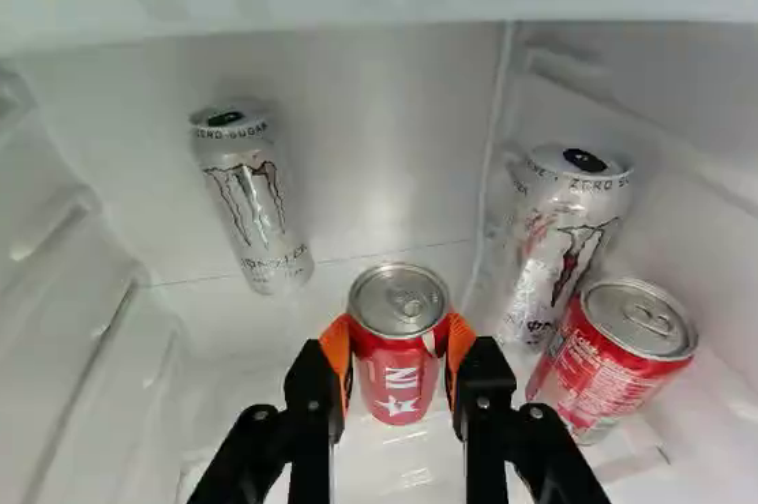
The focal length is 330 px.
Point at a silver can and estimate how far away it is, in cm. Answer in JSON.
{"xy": [239, 162], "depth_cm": 21.8}
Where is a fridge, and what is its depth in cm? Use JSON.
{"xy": [112, 339], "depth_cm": 27.8}
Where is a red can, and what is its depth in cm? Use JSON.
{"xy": [626, 337], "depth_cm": 15.9}
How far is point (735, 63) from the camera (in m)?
0.14
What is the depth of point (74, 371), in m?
0.24
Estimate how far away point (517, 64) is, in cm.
26.9
